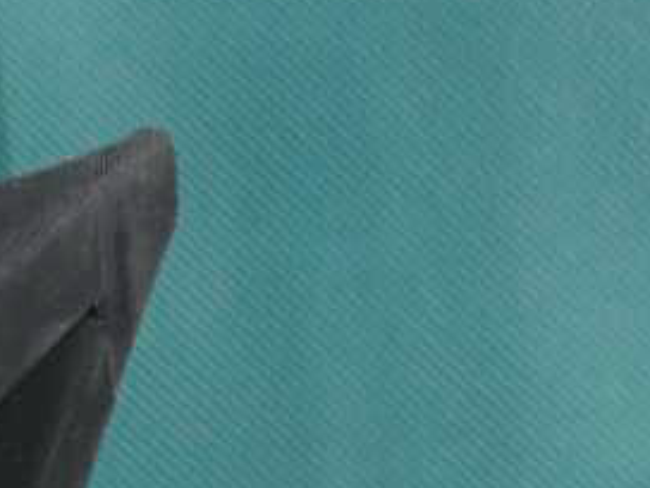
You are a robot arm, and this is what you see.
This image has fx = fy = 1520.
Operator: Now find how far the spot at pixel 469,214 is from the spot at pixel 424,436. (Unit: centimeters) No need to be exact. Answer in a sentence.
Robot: The direct distance between the spot at pixel 424,436 and the spot at pixel 469,214 works out to 3 cm.
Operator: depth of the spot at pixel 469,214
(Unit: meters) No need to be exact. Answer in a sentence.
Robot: Measured from the camera, the spot at pixel 469,214 is 0.21 m away.
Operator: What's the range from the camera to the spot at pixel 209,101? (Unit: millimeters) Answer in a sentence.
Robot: Relative to the camera, the spot at pixel 209,101 sits at a depth of 215 mm.
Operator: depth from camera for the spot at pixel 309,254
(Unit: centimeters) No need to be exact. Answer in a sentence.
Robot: In this image, the depth of the spot at pixel 309,254 is roughly 22 cm.
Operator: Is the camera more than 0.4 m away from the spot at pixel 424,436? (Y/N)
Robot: N.
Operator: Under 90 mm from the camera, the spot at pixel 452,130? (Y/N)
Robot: N.
